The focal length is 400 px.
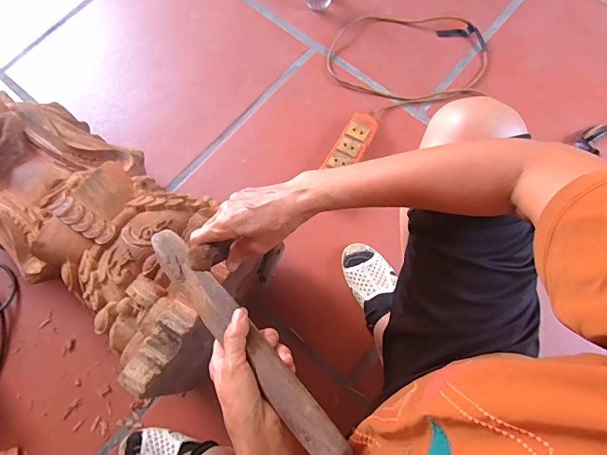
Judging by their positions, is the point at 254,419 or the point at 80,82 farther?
the point at 80,82

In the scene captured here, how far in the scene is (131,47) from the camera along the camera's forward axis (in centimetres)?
95.2

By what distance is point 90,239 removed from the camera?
588 mm

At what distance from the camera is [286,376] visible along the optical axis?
0.39 metres

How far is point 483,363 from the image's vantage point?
0.31 meters

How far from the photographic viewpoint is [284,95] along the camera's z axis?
87.9 centimetres

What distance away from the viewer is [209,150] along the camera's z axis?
0.86m

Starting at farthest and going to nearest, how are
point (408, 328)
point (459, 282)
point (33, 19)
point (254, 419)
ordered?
point (33, 19), point (408, 328), point (459, 282), point (254, 419)

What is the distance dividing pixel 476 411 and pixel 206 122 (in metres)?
0.77

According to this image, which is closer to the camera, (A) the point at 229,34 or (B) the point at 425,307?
(B) the point at 425,307

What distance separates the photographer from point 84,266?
0.59 meters

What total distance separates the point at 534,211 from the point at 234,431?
32.0 cm

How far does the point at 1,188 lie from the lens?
0.69 metres

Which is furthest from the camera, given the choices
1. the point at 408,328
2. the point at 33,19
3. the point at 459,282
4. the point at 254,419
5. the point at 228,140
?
the point at 33,19

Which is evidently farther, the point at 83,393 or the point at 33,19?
the point at 33,19

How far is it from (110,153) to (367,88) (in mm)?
536

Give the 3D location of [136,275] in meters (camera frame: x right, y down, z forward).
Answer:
(-0.233, 0.068, 0.564)

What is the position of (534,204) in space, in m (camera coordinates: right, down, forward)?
(0.182, -0.018, 0.307)

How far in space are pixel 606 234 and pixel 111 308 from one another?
22.05 inches

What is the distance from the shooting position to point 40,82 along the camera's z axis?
0.94 metres

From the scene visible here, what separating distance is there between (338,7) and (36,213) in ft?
2.56

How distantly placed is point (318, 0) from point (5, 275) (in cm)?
88.4

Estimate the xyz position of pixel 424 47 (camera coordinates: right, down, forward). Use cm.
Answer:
(28.1, -41.9, 91.5)
